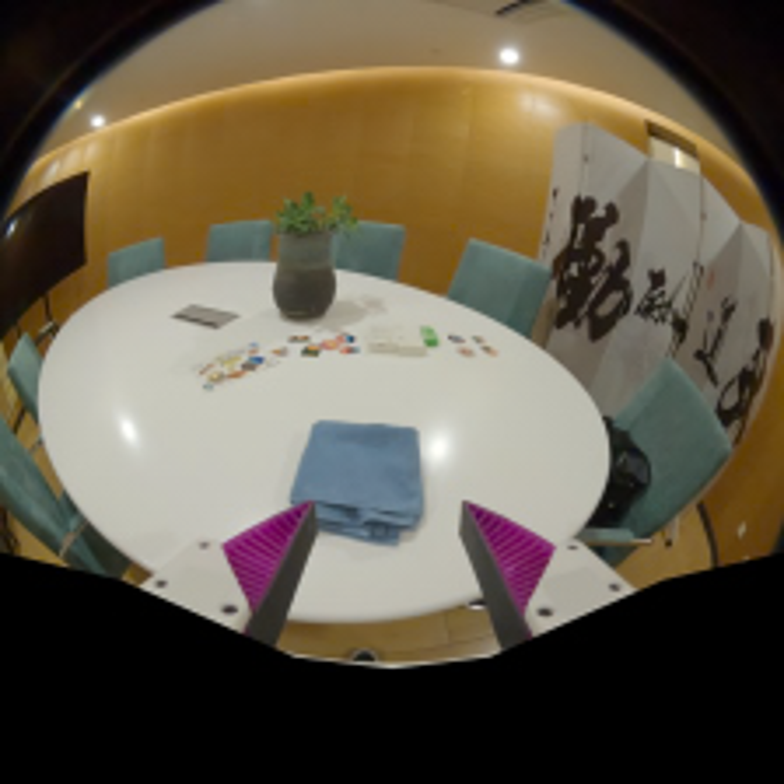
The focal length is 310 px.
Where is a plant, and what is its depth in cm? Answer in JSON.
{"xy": [299, 218], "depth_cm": 70.5}
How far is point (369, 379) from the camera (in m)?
0.699
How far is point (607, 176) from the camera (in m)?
0.892
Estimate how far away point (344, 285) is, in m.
1.242
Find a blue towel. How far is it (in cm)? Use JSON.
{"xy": [362, 481], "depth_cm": 43.1}
